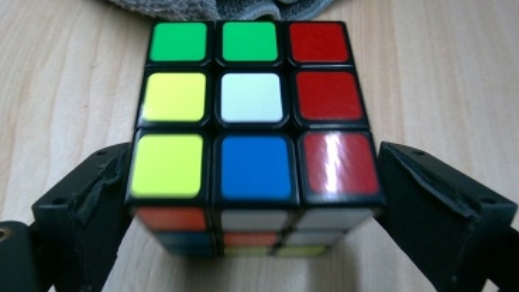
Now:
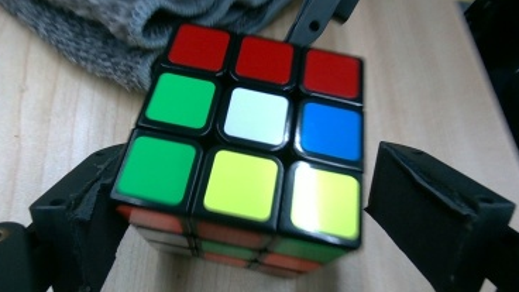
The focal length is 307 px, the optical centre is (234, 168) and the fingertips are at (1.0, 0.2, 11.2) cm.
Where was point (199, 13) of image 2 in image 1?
out of view
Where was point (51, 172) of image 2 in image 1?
[114, 140]
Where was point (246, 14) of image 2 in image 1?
[299, 2]
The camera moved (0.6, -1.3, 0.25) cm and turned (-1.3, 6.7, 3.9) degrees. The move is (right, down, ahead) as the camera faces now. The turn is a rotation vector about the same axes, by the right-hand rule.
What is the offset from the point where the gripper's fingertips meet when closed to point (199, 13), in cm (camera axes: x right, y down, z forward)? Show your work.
Same point in image 1: out of view, so can't triangulate
Depth ≈ 12.8 cm
Right of the camera = (x − centre x) × depth / focal length = (199 − 234) × 12.8 / 307 = -1.5 cm
Down from the camera = (y − centre y) × depth / focal length = (13 − 168) × 12.8 / 307 = -6.5 cm
From the fingertips = (right, down, depth) − fingertips = (-1.5, -6.5, 12.8) − (1.0, 0.2, 11.2) = (-2.5, -6.7, 1.6) cm
If I closed now, would that point be between the fingertips? no
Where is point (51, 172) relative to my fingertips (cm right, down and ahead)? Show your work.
Same point in image 1: (114, 140)
Lens distortion: small
Corrected for the turn = (114, 140) rotated by (1.3, -6.7, -3.9) degrees = (68, 141)
Parallax in y = 141 − 172 = -31 px
Pixels from centre = 141 − 168 = -27 px
Depth = (focal length × move down − pixels from centre × move ahead) / parallax = (307 × (-1.3) − (-27) × 0.25) / (-31) = (-399.1 − (-6.75)) / (-31) = -392.35 / (-31) = 12.7 cm
Right of the camera = (x − centre x) × depth / focal length = (51 − 234) × 12.7 / 307 = -7.6 cm
Down from the camera = (y − centre y) × depth / focal length = (172 − 168) × 12.7 / 307 = 0.2 cm
From the fingertips = (right, down, depth) − fingertips = (-7.6, 0.2, 12.7) − (1.0, 0.2, 11.2) = (-8.6, 0.0, 1.5) cm
If I closed now, would that point be between the fingertips? no
